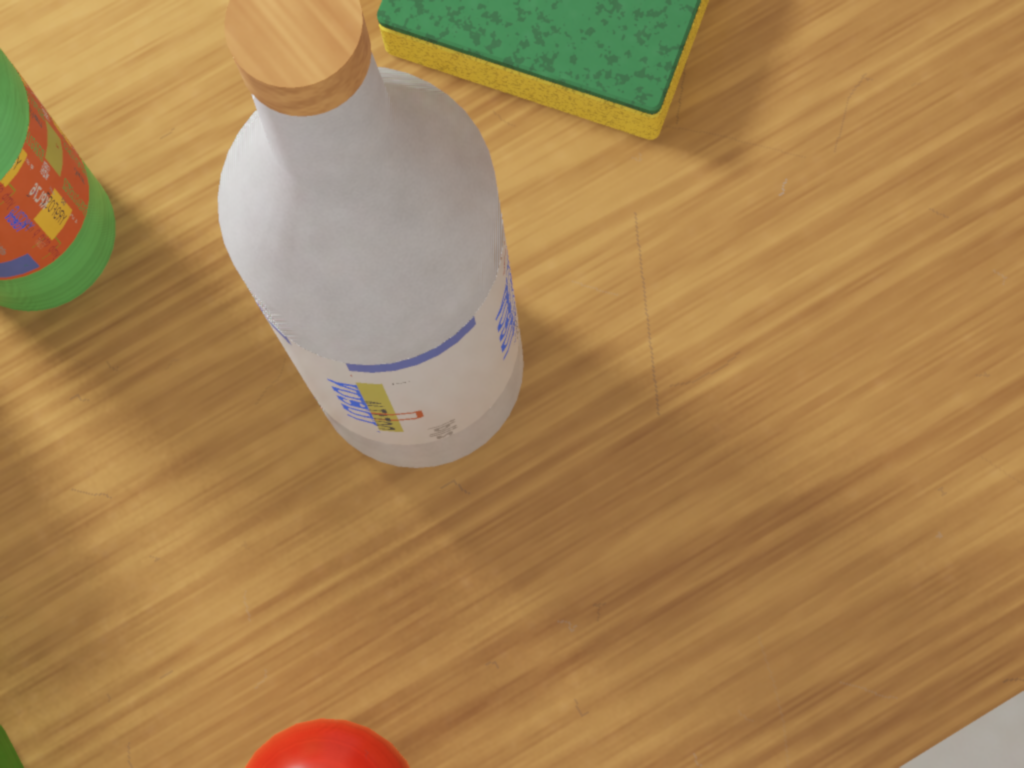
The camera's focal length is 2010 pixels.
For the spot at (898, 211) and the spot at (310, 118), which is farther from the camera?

Between the spot at (898, 211) and the spot at (310, 118), the greater distance from the camera belongs to the spot at (898, 211).

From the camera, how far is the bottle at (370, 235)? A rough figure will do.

Relative to the camera, the bottle at (370, 235) sits at a depth of 506 millimeters.

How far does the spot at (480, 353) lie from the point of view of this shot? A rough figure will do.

From where the picture was taken, the spot at (480, 353) is about 611 millimeters away.

